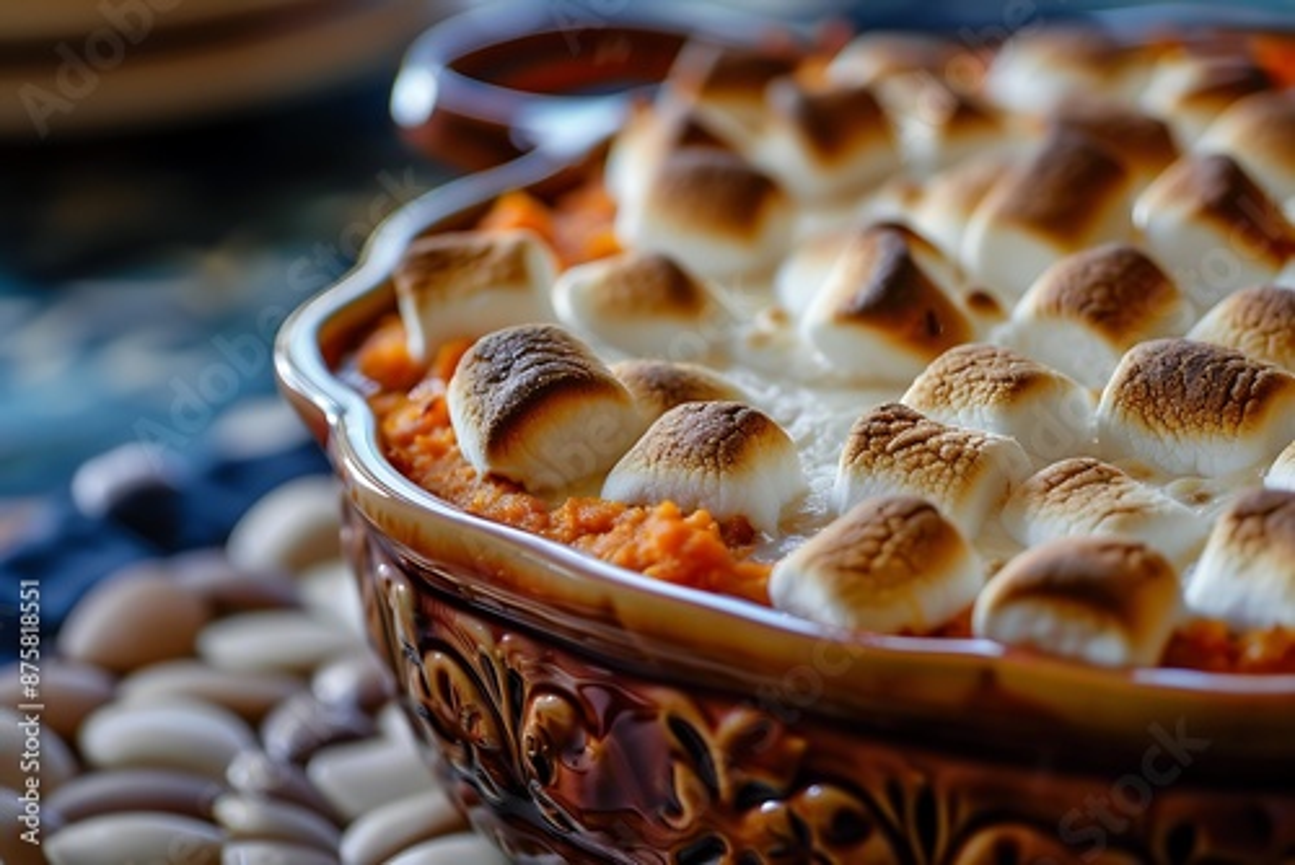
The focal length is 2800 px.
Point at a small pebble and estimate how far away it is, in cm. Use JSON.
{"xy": [208, 687], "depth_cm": 44.4}
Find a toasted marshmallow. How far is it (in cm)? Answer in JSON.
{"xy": [881, 571], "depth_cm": 32.1}
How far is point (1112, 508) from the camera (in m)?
0.335
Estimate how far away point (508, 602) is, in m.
0.339
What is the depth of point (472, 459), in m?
0.370
